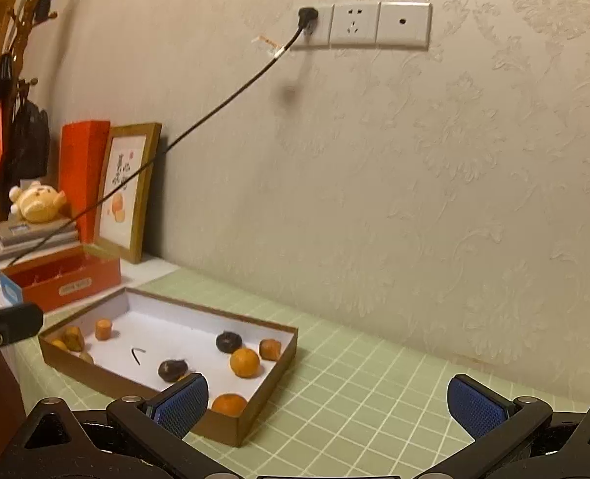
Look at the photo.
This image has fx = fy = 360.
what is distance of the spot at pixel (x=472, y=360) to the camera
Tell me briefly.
Roughly 53.6 cm.
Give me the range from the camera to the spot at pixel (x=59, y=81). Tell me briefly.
I'd say 126.2 cm.
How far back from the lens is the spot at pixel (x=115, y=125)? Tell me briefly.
99.8 cm from the camera.
